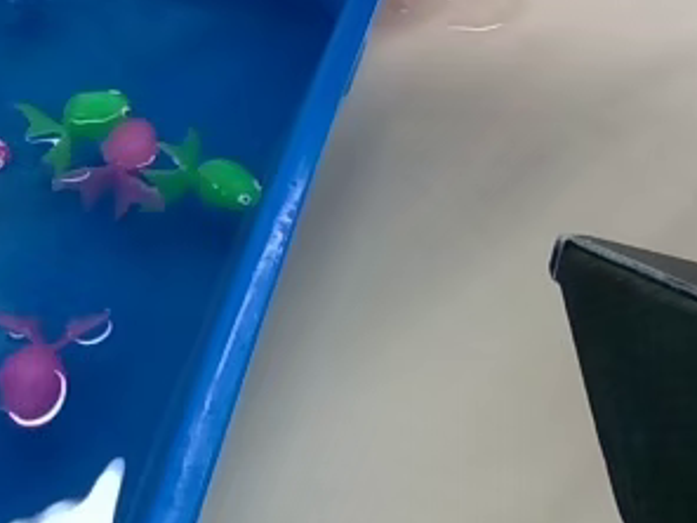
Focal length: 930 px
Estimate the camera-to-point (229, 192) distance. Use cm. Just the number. 29.4
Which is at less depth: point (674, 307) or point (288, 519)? point (674, 307)
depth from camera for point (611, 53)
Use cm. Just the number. 43.3
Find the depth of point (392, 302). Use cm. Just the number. 30.8
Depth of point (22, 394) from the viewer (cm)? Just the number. 24.2
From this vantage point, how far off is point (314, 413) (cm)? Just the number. 27.6
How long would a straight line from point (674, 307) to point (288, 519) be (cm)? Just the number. 19.6
